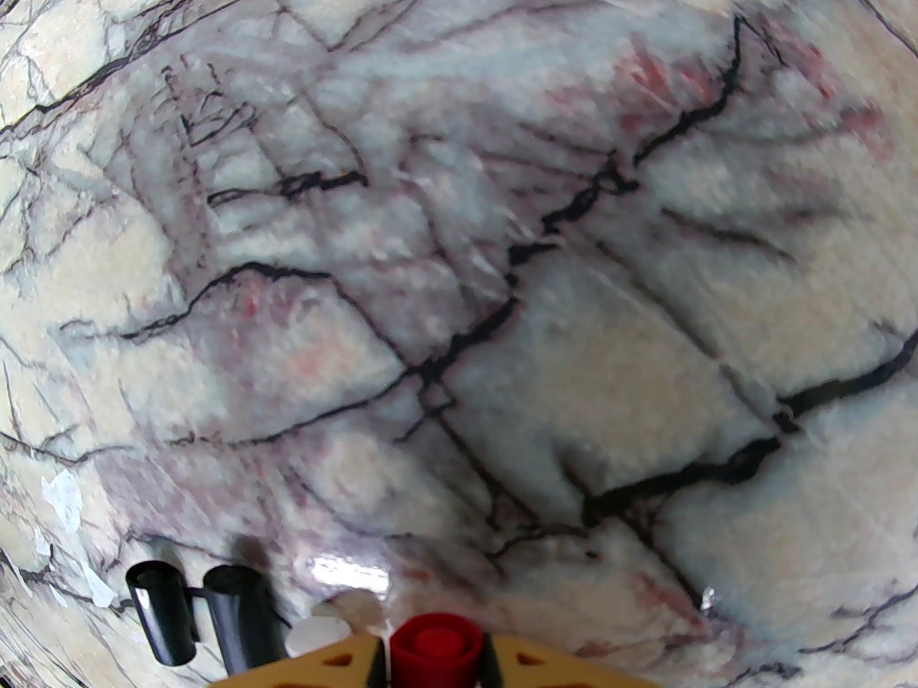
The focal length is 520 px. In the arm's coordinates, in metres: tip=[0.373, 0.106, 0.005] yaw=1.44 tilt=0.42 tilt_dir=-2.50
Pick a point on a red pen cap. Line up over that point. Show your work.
Red pen cap: pixel (436, 649)
Spot straight below the gripper: (450, 618)
Error right in the image ≈ -0.001 m
Error up in the image ≈ -0.003 m
Image right, in the arm's axes = (cos(yaw), sin(yaw)) = (cos(1.44), sin(1.44)) = (0.130, 0.991)
Image up, in the arm's axes = (-sin(yaw), cos(yaw)) = (-0.991, 0.130)
Move = error right × image right + error up × image up = -0.001 × (0.130, 0.991) + (-0.003) × (-0.991, 0.130) = (0.003, -0.001) m
Target = tip + move = (0.373, 0.106) + (0.003, -0.001) = (0.376, 0.105) m
Distance to move = √(0.003² + (-0.001)²) = 0.003 m
Lined up already (within 0.02 m)? 0.003 < 0.02, so yes
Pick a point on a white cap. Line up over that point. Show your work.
White cap: pixel (315, 633)
Spot straight below the gripper: (450, 618)
Error right in the image ≈ -0.029 m
Error up in the image ≈ -0.010 m
Image right, in the arm's axes = (cos(yaw), sin(yaw)) = (cos(1.44), sin(1.44)) = (0.130, 0.991)
Image up, in the arm's axes = (-sin(yaw), cos(yaw)) = (-0.991, 0.130)
Move = error right × image right + error up × image up = -0.029 × (0.130, 0.991) + (-0.010) × (-0.991, 0.130) = (0.006, -0.030) m
Target = tip + move = (0.373, 0.106) + (0.006, -0.030) = (0.379, 0.076) m
Distance to move = √(0.006² + (-0.030)²) = 0.031 m
Lined up already (within 0.02 m)? 0.031 ≥ 0.02, so no
